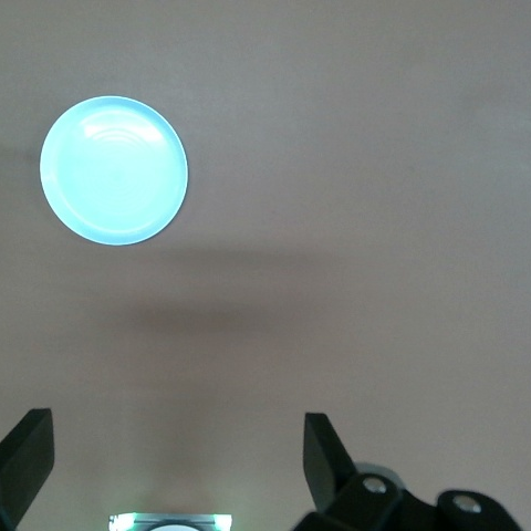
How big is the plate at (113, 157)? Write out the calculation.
True size ≈ 18.7 cm
Opposite edges: (113, 96), (113, 245)
Apparent size = 245 - 96 = 149 px
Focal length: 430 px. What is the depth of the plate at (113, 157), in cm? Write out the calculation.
Distance from the camera = focal length · true size / apparent size = 430 · 18.7 / 149 = 54.0 cm
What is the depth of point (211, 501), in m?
0.680
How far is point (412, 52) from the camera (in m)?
0.542
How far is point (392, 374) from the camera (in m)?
0.645
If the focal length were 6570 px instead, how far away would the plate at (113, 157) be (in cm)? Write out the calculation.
Distance from the camera = focal length · true size / apparent size = 6570 · 18.7 / 149 = 824.6 cm
